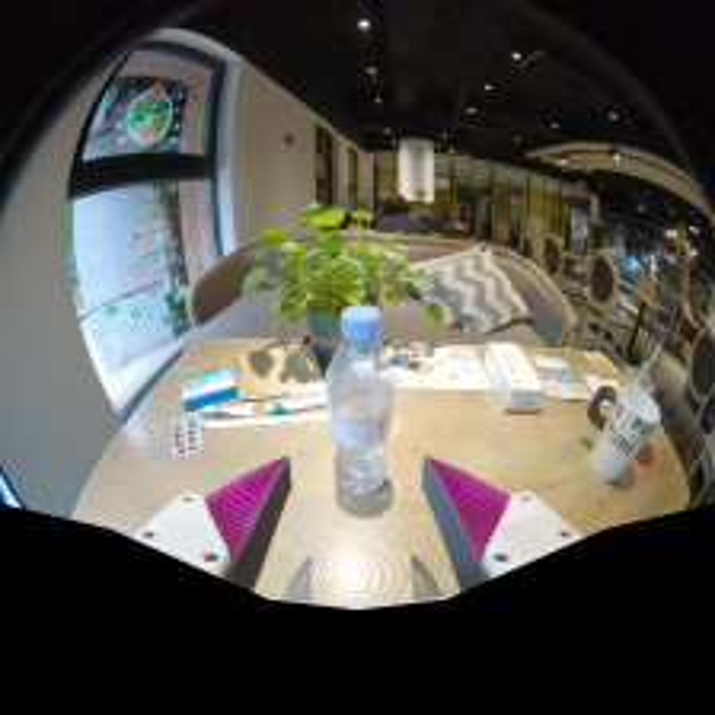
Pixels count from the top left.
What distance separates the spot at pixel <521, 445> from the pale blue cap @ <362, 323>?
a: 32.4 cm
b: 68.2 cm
a: 32.4 cm
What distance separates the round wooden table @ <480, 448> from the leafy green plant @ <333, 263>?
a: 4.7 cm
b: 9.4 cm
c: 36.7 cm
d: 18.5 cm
c: 36.7 cm
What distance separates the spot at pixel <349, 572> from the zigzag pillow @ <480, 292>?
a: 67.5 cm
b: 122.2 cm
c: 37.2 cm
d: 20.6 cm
b: 122.2 cm
